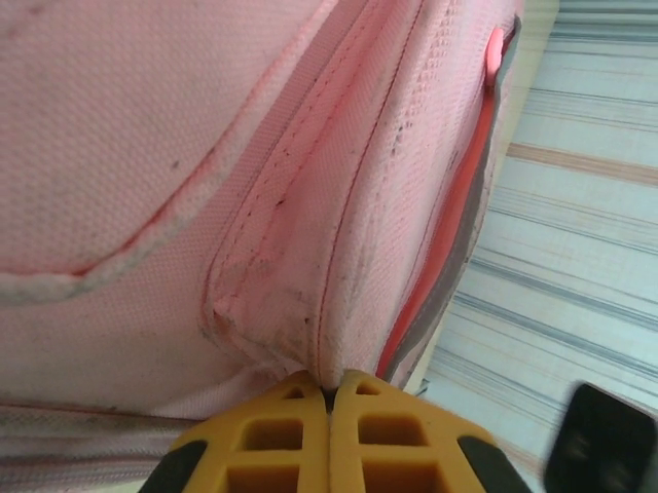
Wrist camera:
(1) Give me the depth of the surface at 611,264. In cm, please. Return JSON.
Solution: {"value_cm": 65.6}
(2) Estimate how far from the lens the surface at 557,294 is. In cm, please. Return JSON.
Solution: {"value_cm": 69.0}
(3) How much further from the camera does the surface at 599,329 appear to be than the surface at 252,199? In cm, please. Return JSON.
Solution: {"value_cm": 56.3}
(4) What's the depth to the surface at 357,245? In cm, please. Return JSON.
Solution: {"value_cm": 7.9}
(5) What's the distance to the surface at 581,175 from the camera position? In cm, please. Return JSON.
Solution: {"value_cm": 68.9}
